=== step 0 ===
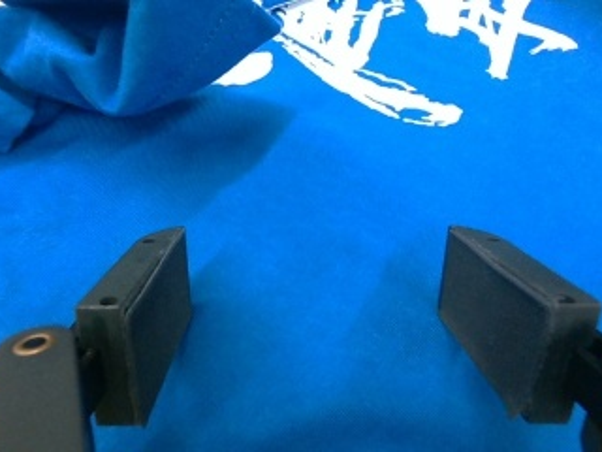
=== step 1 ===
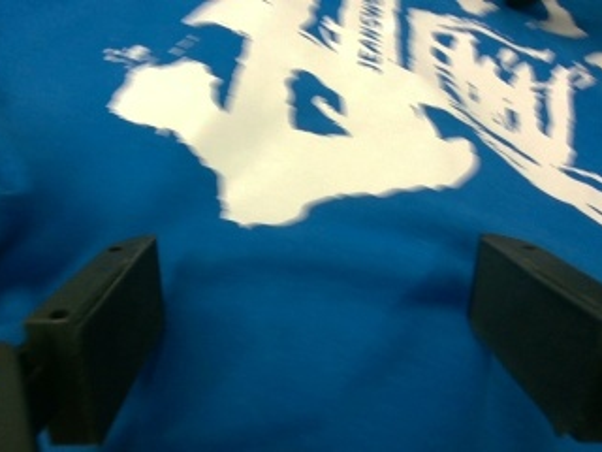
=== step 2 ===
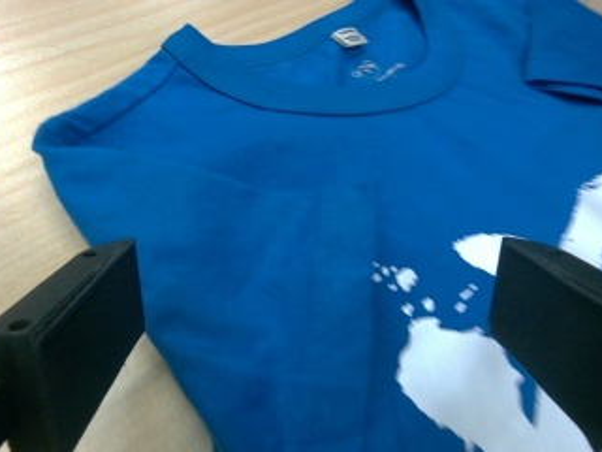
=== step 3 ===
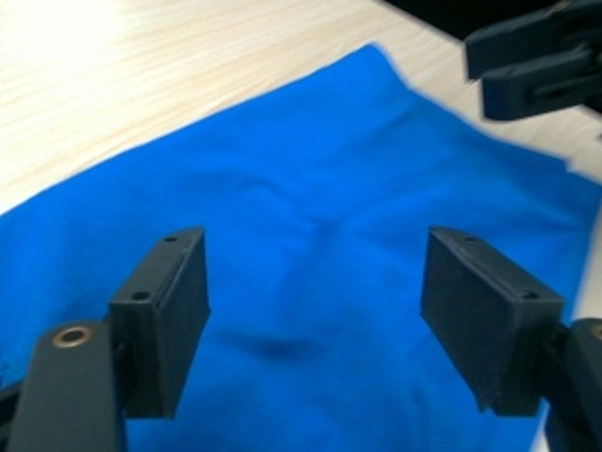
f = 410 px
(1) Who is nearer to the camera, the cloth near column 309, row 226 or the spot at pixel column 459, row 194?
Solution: the cloth near column 309, row 226
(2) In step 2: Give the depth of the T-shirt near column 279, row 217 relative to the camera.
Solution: 13.6cm
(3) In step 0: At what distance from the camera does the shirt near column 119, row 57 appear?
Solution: 12.3cm
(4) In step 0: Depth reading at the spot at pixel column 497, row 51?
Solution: 16.4cm
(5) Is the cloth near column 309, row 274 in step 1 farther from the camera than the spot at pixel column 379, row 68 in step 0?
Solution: nope
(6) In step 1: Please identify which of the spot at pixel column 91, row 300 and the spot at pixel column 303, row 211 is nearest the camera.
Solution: the spot at pixel column 91, row 300
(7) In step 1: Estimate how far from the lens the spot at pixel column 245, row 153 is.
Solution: 11.6cm
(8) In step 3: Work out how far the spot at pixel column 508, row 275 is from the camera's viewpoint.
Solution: 7.9cm
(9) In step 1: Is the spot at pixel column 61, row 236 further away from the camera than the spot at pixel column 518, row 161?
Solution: nope
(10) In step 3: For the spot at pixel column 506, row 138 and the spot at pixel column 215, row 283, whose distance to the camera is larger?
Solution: the spot at pixel column 506, row 138
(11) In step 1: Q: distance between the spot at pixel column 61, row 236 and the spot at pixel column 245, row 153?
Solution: 5.2cm
